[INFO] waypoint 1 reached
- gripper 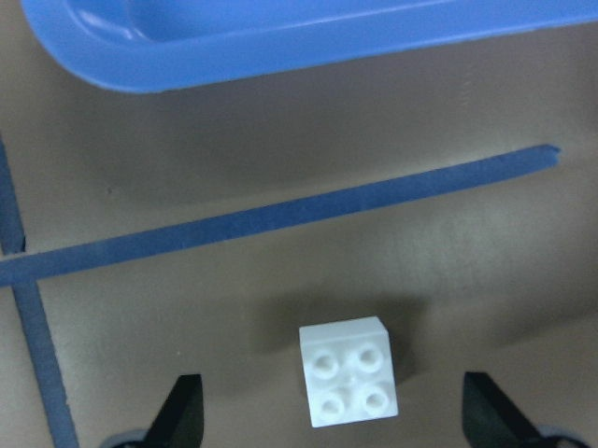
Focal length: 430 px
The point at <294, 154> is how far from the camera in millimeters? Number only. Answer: 172
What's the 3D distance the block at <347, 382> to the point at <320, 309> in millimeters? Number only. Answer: 32
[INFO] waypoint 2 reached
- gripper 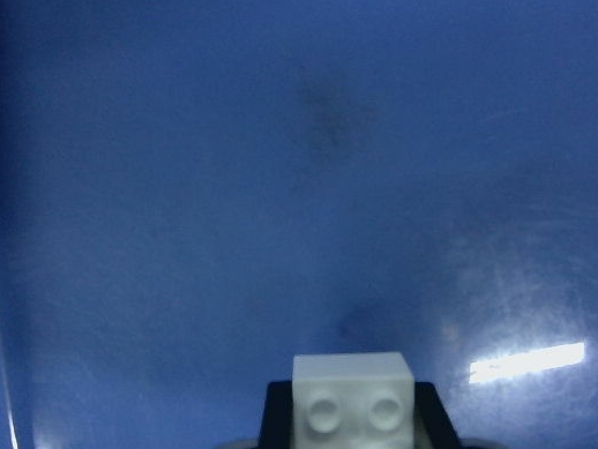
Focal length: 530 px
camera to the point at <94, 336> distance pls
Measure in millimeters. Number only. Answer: 170
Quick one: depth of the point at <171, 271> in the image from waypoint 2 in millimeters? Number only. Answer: 168
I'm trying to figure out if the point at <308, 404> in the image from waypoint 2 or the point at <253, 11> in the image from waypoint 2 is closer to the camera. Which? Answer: point at <308, 404> in the image from waypoint 2
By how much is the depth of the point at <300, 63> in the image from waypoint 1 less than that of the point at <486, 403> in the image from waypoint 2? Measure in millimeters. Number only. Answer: 33
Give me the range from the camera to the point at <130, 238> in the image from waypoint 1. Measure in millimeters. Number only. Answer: 172
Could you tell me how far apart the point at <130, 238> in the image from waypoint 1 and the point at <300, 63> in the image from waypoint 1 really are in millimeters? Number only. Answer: 96
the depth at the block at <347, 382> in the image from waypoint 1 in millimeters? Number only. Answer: 156
